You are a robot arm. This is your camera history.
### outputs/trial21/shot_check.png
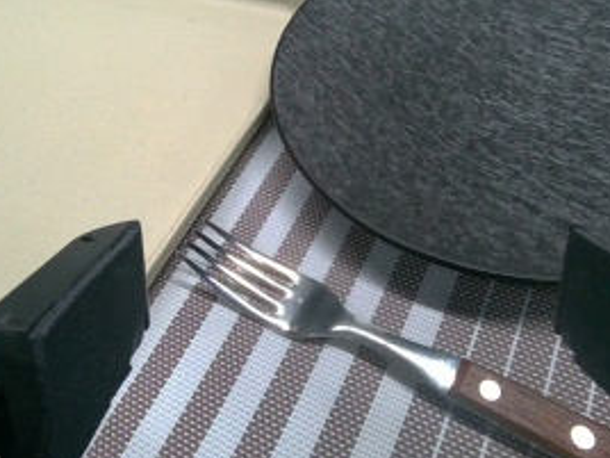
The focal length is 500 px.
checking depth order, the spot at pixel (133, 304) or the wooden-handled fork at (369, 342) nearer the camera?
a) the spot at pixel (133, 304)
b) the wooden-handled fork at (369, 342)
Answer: a)
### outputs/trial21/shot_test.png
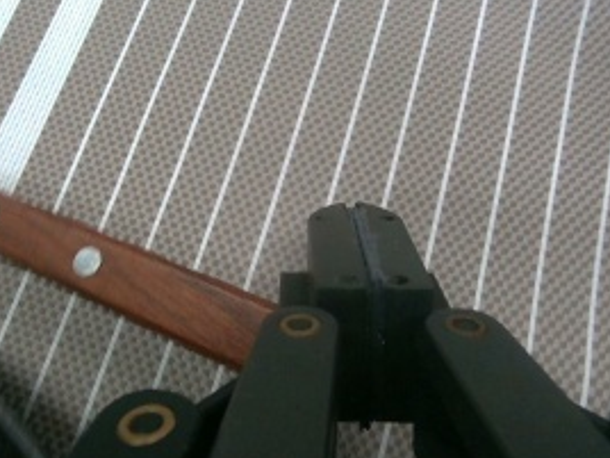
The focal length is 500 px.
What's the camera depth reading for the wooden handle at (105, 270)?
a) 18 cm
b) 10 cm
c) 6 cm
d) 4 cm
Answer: b)
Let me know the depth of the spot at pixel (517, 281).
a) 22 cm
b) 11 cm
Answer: b)
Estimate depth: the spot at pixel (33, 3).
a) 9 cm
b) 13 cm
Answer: b)
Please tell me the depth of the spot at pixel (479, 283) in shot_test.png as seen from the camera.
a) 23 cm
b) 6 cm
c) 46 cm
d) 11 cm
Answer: d)
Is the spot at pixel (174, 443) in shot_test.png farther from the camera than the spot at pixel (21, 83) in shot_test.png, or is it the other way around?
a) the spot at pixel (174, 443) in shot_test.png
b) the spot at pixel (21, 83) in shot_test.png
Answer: b)
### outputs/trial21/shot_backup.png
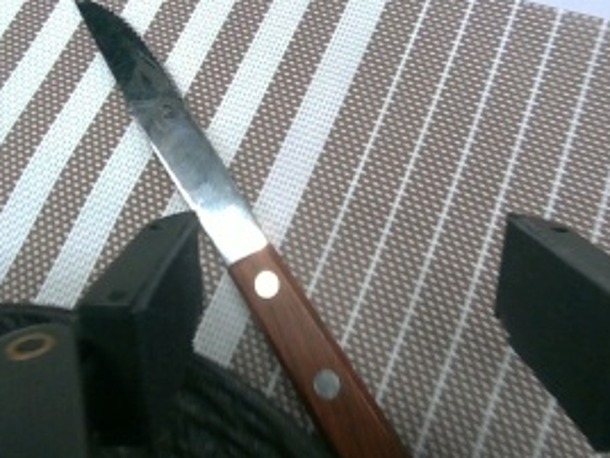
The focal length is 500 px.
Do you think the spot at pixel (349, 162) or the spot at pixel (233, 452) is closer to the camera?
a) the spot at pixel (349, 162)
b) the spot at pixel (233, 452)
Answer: b)
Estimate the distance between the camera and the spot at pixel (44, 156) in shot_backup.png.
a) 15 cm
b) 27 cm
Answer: a)
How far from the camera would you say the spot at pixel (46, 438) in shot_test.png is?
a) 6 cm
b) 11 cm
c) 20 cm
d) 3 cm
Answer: b)
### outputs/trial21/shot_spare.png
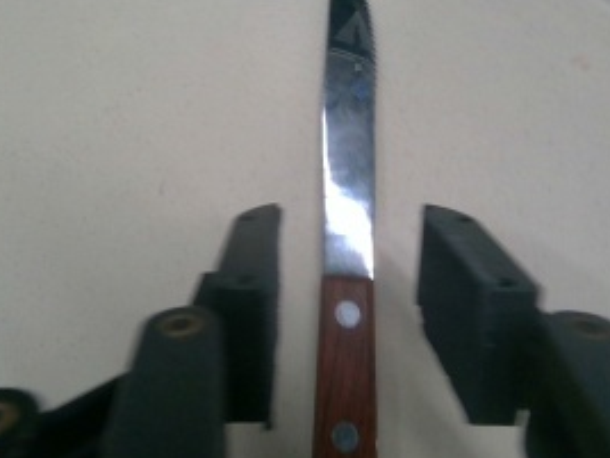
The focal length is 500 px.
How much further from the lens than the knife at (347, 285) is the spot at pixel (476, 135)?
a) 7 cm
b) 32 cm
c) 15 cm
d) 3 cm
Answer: d)
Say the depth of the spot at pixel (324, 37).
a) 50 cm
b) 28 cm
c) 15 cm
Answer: c)
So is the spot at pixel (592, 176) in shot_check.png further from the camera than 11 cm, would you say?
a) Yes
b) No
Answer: a)
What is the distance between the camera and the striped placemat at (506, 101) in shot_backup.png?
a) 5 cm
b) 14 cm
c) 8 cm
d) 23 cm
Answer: b)
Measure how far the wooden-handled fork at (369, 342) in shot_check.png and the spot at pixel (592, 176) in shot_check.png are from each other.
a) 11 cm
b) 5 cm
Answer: a)
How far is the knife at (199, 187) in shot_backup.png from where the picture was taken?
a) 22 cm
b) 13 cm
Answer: b)
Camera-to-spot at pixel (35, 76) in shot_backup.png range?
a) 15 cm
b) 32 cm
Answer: a)
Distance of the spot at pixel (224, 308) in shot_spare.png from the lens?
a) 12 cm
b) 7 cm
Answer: b)
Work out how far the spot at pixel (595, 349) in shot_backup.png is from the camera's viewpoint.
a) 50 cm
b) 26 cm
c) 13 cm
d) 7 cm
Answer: d)
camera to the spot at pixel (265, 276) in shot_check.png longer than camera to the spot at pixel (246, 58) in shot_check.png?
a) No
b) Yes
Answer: a)
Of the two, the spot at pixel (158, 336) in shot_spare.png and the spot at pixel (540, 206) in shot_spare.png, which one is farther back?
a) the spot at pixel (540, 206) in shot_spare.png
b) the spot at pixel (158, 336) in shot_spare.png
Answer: a)
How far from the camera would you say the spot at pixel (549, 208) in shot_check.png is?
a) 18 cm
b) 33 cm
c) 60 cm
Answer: a)
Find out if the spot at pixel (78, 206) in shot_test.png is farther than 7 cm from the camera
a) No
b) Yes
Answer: b)
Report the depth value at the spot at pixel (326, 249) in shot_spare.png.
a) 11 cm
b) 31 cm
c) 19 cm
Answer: a)
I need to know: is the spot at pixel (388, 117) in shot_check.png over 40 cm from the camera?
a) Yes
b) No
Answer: b)
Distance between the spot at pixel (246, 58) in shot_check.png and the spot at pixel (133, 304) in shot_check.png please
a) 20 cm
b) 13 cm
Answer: a)
